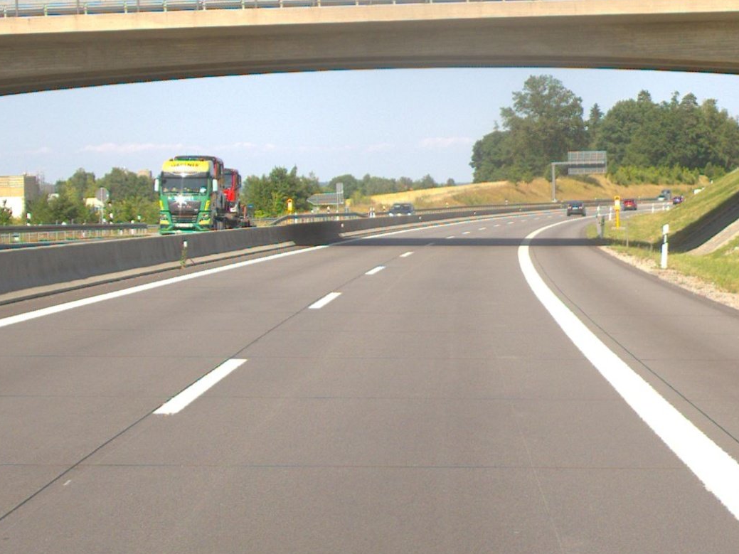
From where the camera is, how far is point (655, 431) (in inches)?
643

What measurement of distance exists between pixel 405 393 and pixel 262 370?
9.14 ft

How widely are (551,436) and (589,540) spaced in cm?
488

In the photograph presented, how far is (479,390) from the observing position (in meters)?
19.7

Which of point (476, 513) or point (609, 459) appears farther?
point (609, 459)

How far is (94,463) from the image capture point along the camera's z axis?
1412 centimetres

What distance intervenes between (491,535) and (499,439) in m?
4.44

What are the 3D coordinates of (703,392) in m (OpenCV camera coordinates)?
(2.69, 0.93, 19.56)

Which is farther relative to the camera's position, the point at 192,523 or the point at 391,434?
the point at 391,434

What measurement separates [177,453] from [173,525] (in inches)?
129

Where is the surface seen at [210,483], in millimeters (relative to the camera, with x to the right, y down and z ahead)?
(-856, 1105, 13193)

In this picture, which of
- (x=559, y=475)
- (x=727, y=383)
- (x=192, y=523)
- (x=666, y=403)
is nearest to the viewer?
(x=192, y=523)

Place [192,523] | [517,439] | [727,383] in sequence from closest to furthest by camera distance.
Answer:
[192,523] < [517,439] < [727,383]

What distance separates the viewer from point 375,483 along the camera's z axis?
13.2 m

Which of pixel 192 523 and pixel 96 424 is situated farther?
pixel 96 424

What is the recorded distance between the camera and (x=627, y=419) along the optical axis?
17.2m

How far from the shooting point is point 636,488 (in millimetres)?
12965

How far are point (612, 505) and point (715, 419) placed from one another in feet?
16.2

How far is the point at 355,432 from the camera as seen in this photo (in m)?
16.1

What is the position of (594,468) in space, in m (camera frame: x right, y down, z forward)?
(1.29, 1.09, 13.97)

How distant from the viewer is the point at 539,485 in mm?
13126

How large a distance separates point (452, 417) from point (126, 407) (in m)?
2.45

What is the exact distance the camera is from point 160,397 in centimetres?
1867
